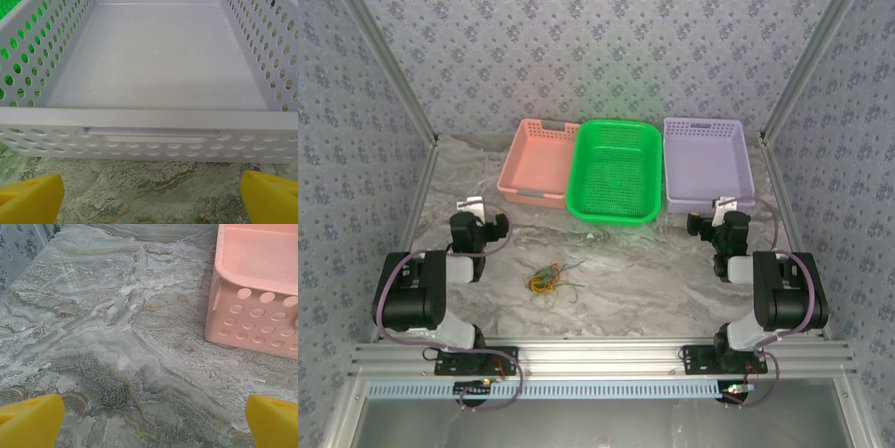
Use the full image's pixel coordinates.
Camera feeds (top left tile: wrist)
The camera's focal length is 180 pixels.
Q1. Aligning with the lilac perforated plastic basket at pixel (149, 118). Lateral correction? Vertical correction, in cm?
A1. left 0.1 cm, up 3.1 cm

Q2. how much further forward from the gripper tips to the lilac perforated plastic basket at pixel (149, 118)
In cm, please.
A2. 0.9 cm

